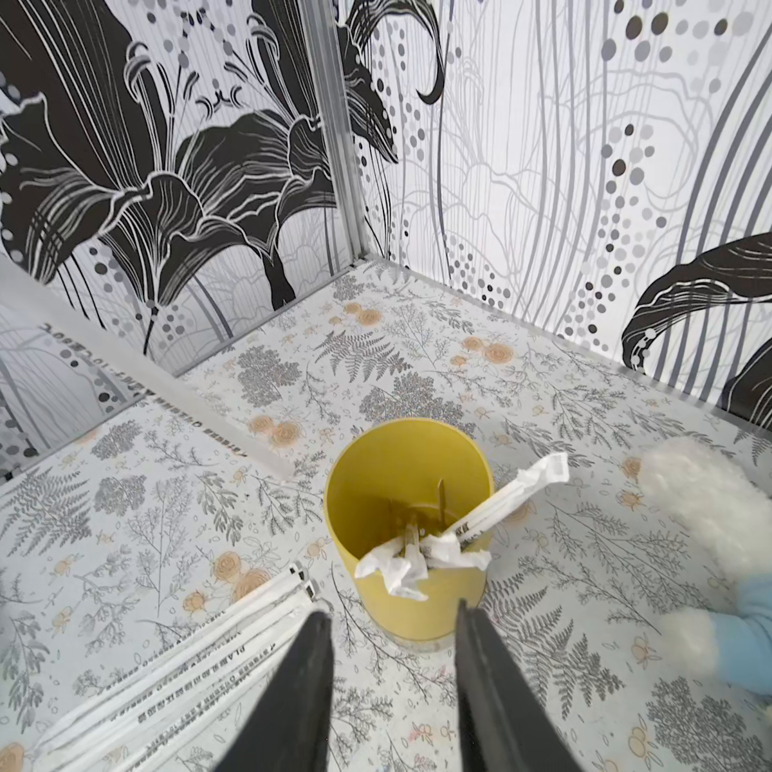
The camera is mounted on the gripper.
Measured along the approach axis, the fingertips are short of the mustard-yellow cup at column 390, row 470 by 0.228 m.
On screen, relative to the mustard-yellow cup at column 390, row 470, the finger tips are lower.
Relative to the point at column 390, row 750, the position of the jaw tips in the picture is higher.
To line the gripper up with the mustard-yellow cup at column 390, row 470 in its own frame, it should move 0.006 m left and 0.129 m down.
